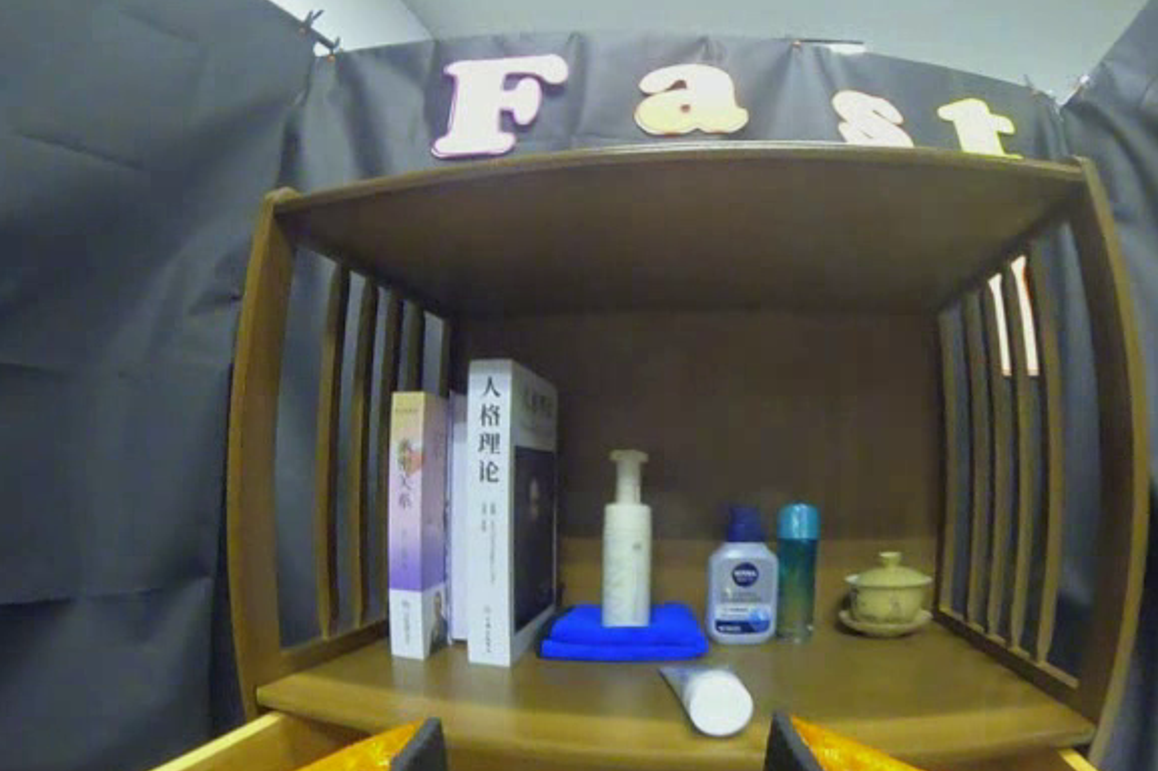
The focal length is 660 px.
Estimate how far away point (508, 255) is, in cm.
50.0
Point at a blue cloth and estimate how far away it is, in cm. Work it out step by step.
Location: (667, 637)
Opposite edges: (550, 631), (701, 631)
Size in pixels = 701 − 550 = 151 px
Real size ≈ 12.2 cm
Depth = focal length × real size / size in pixels = 660 × 12.2 / 151 = 53.3 cm
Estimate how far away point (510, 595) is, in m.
0.489
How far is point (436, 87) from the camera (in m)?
1.158
